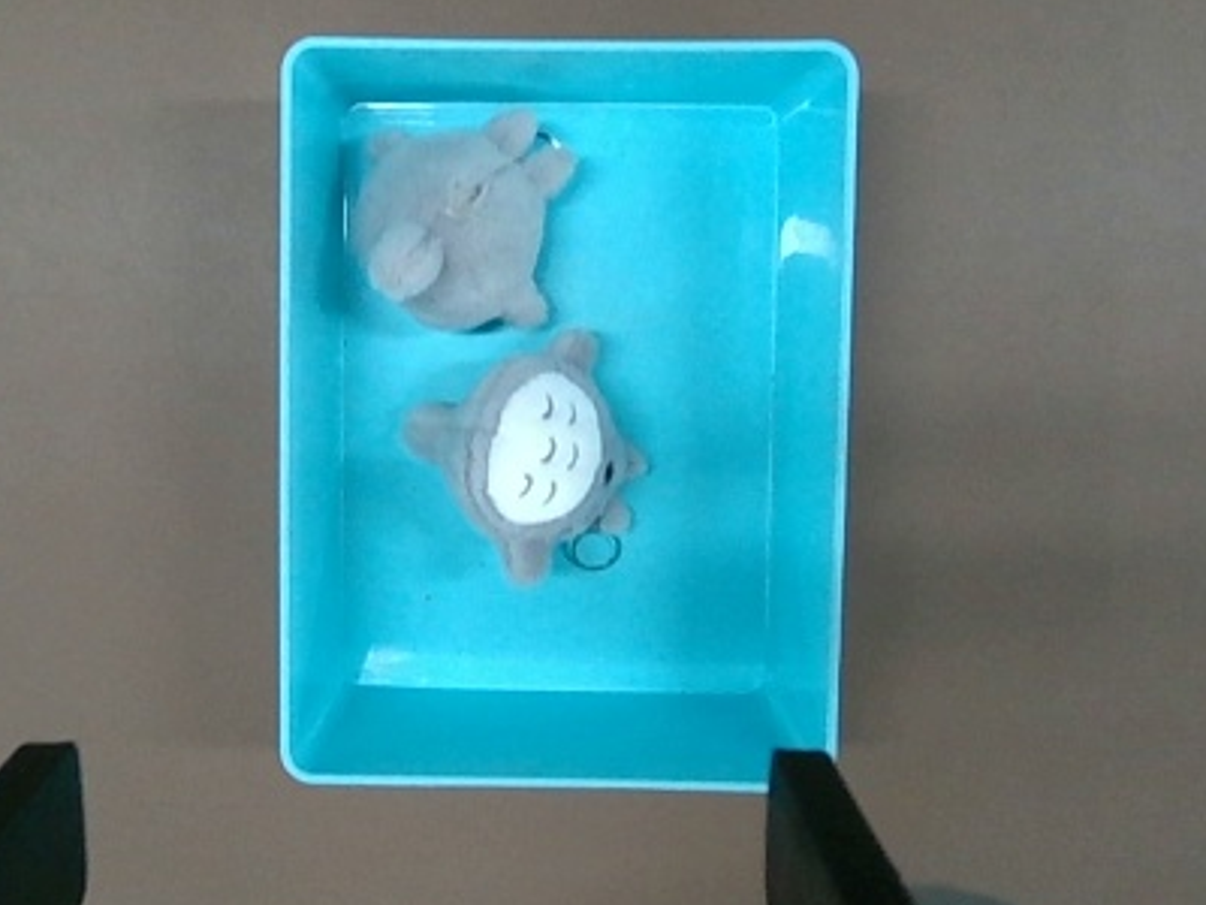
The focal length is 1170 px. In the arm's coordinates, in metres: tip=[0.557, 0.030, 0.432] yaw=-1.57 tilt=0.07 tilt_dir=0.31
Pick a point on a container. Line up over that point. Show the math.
Container: pixel (562, 52)
Spot straight below the gripper: (495, 496)
Error right in the image ≈ 0.032 m
Error up in the image ≈ 0.192 m
Image right, in the arm's axes = (cos(yaw), sin(yaw)) = (cos(-1.57), sin(-1.57)) = (0.001, -1.000)
Image up, in the arm's axes = (-sin(yaw), cos(yaw)) = (1.000, 0.001)
Move = error right · image right + error up · image up = 0.032 · (0.001, -1.000) + 0.192 · (1.000, 0.001) = (0.192, -0.032) m
Goal = tip + move = (0.557, 0.030) + (0.192, -0.032) = (0.749, -0.002) m
Length of the move = √(0.192² + (-0.032)²) = 0.195 m
Lined up before the move (within 0.02 m)? 0.195 ≥ 0.02, so no
